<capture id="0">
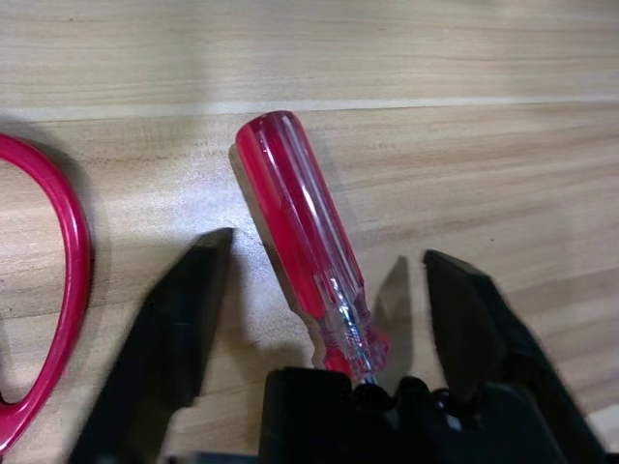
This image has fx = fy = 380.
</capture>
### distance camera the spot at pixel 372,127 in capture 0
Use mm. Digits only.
139

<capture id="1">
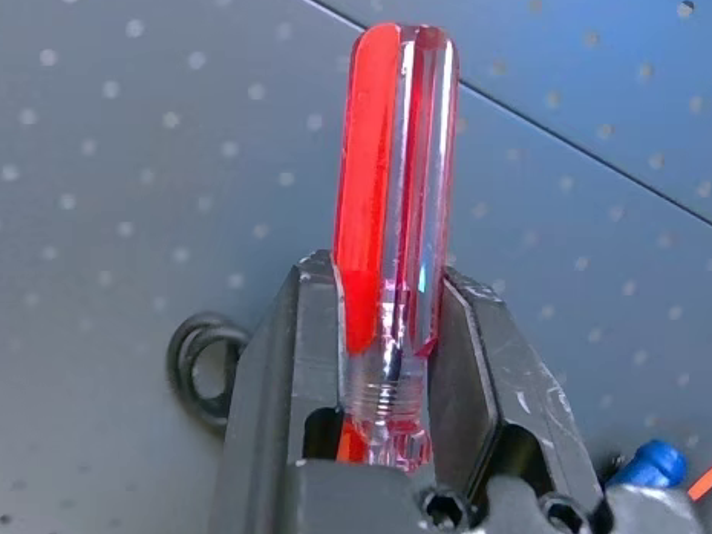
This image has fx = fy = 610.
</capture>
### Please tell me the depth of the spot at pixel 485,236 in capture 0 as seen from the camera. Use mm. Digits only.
143

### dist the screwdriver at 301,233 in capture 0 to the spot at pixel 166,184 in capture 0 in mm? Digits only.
48

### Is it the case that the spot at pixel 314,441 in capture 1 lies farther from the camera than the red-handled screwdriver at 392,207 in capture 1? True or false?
False.

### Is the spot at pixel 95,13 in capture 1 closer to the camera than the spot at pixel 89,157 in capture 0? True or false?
False.

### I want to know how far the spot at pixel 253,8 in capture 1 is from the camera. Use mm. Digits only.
210

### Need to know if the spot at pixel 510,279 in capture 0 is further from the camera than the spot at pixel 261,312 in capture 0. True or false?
True.

